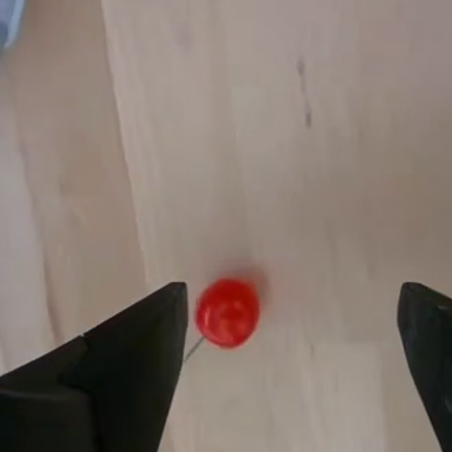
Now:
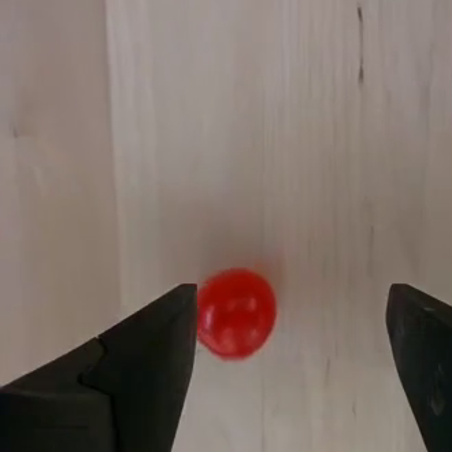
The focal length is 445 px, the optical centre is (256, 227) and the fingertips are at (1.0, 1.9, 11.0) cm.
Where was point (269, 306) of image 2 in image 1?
[252, 306]
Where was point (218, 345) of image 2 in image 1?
[216, 337]
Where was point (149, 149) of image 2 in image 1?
[159, 193]
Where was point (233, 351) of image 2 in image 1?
[228, 341]
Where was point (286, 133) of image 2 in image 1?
[258, 171]
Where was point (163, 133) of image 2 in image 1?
[167, 180]
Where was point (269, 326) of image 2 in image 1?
[252, 321]
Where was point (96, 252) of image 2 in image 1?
[128, 269]
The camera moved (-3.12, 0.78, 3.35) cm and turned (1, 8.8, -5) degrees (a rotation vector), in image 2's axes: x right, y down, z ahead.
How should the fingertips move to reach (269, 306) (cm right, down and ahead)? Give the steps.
In image 1: (252, 306)
Lens distortion: small
Without the rotation = (252, 306) rotated by (-1, -8.8, 5) degrees = (176, 312)
Parallax in x = 176 - 269 = -93 px
Pixels from centre = 176 - 256 = -80 px
Depth = (focal length * move right - pixels from centre * move ahead) / parallax = (445 * (-3.12) - (-80) * 3.35) / (-93) = (-1388.4 - (-268)) / (-93) = -1120.4 / (-93) = 12.0 cm
Right of the camera = (x - centre x) * depth / focal length = (269 - 256) * 12.0 / 445 = 0.4 cm
Down from the camera = (y - centre y) * depth / focal length = (306 - 227) * 12.0 / 445 = 2.1 cm
From the fingertips = (right, down, depth) - fingertips = (0.4, 2.1, 12.0) - (1.0, 1.9, 11.0) = (-0.6, 0.2, 1.0) cm
If I closed now, would that point be between the fingertips? maybe
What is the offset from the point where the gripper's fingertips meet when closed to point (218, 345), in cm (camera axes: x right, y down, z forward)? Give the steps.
In image 1: (216, 337)
Lens distortion: small
Without the rotation = (216, 337) rotated by (-1, -8.8, 5) degrees = (135, 341)
Parallax in x = 135 - 218 = -83 px
Pixels from centre = 135 - 256 = -121 px
Depth = (focal length * move right - pixels from centre * move ahead) / parallax = (445 * (-3.12) - (-121) * 3.35) / (-83) = (-1388.4 - (-405.35)) / (-83) = -983.05 / (-83) = 11.8 cm
Right of the camera = (x - centre x) * depth / focal length = (218 - 256) * 11.8 / 445 = -1.0 cm
Down from the camera = (y - centre y) * depth / focal length = (345 - 227) * 11.8 / 445 = 3.1 cm
From the fingertips = (right, down, depth) - fingertips = (-1.0, 3.1, 11.8) - (1.0, 1.9, 11.0) = (-2.0, 1.2, 0.8) cm
If I closed now, would that point be between the fingertips? maybe
